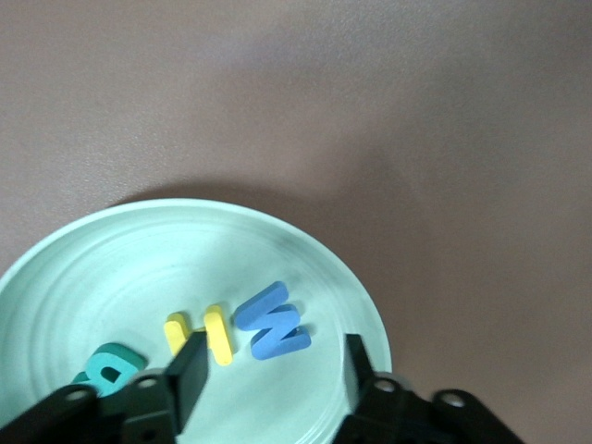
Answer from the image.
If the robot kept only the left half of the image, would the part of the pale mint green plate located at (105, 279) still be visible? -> yes
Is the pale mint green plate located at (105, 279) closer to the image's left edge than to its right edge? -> yes
